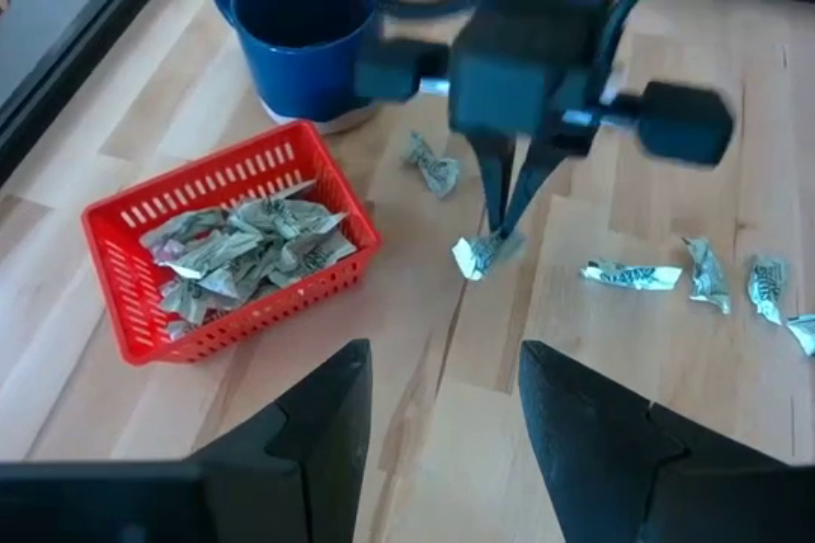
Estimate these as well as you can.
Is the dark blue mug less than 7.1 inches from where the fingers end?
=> No.
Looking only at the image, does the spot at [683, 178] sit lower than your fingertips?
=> No.
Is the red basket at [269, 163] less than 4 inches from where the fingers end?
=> No.
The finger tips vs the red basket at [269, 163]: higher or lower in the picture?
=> Lower.
